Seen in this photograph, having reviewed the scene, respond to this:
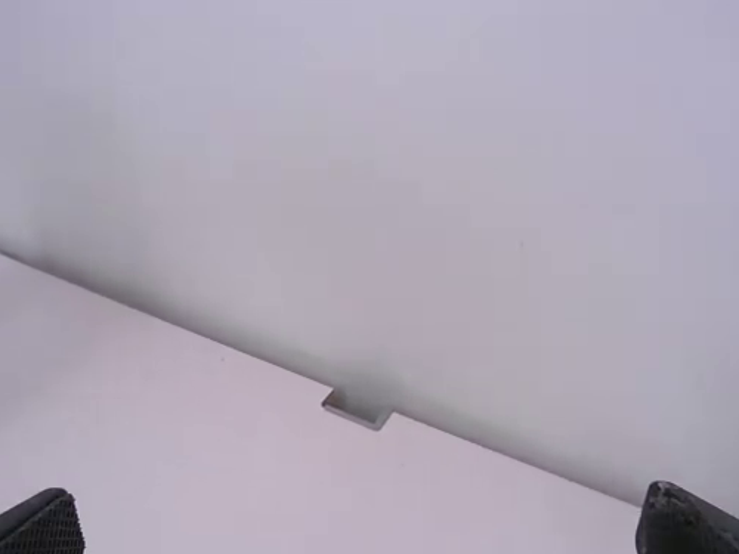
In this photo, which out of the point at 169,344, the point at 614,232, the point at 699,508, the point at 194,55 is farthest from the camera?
the point at 169,344

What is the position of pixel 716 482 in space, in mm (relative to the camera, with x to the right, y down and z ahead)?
(280, 166, 464)

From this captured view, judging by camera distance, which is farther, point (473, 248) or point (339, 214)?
point (339, 214)

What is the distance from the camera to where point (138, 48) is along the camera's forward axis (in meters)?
0.54

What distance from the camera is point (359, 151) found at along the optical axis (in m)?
0.48

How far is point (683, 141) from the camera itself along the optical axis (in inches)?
14.79

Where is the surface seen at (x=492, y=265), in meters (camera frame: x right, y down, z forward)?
(0.099, -0.009, 0.473)

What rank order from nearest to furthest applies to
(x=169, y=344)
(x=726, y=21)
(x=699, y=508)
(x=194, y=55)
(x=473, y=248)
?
1. (x=699, y=508)
2. (x=726, y=21)
3. (x=473, y=248)
4. (x=194, y=55)
5. (x=169, y=344)

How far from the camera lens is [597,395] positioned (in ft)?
1.57

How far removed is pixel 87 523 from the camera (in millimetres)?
429

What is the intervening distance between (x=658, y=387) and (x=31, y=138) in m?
0.70

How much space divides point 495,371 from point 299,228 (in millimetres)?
223

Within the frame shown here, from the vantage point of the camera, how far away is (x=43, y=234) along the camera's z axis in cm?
74.3

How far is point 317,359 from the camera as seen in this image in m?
0.61

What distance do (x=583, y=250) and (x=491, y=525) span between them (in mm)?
227

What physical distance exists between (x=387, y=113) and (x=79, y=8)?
0.33 metres

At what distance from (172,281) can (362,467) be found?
321mm

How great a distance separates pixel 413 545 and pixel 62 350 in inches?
16.46

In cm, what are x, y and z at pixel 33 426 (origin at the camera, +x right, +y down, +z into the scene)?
(-30.6, 13.5, 50.9)

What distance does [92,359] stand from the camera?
1.949 ft

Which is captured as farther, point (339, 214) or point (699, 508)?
point (339, 214)

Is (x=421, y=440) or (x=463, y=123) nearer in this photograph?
(x=463, y=123)

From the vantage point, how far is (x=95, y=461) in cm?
48.1
